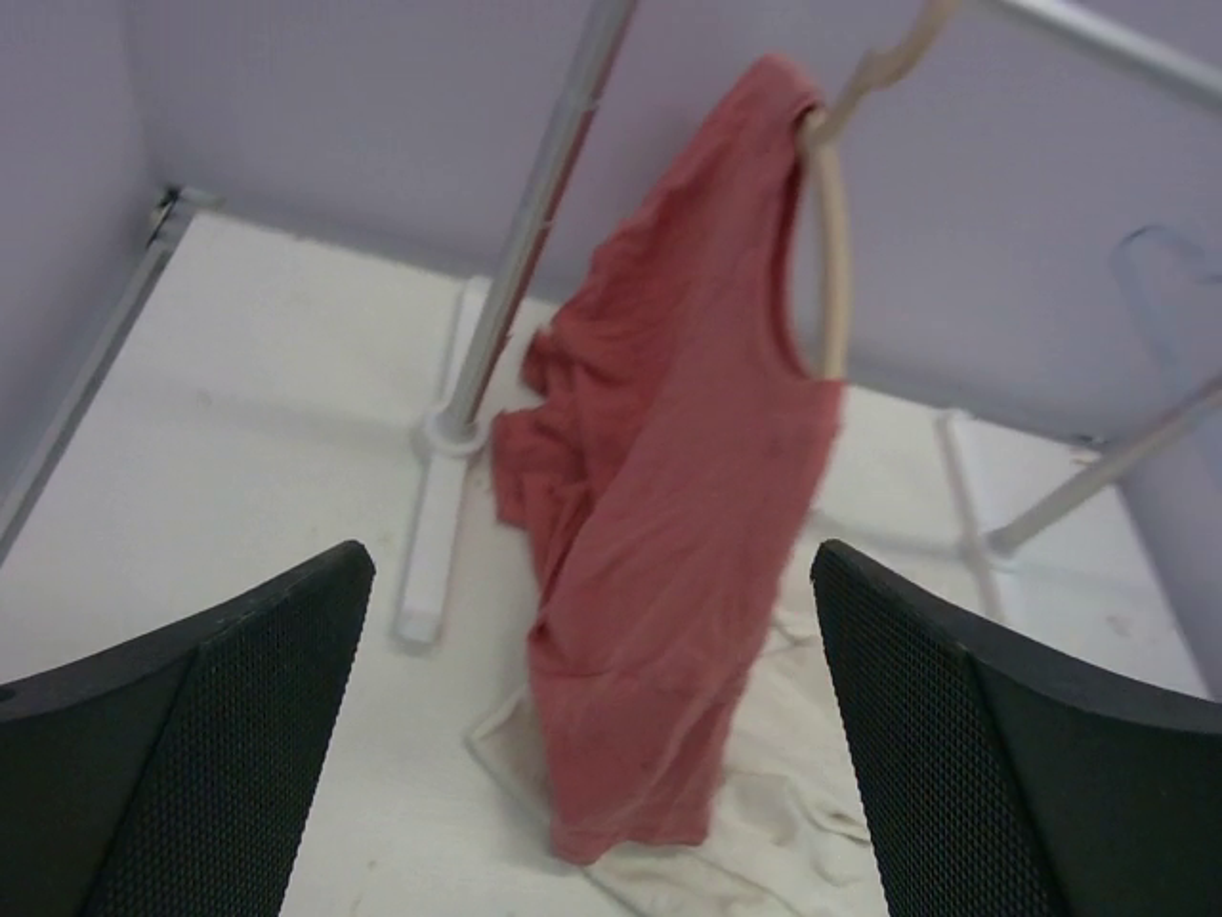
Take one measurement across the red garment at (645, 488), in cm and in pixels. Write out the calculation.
Physical span ≈ 50.5 cm
Edges: (550, 781), (785, 60)
Span in the image = √((785 − 550)² + (781 − 60)²) = 758 px
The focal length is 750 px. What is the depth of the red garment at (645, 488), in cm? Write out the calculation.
Distance = focal length × physical span ÷ span in the image = 750 × 50.5 ÷ 758 = 50.0 cm
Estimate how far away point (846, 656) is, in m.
0.127
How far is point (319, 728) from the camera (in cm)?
12.3
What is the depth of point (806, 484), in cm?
32.8
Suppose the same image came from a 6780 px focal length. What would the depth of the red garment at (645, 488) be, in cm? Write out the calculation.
Distance = focal length × physical span ÷ span in the image = 6780 × 50.5 ÷ 758 = 451.7 cm
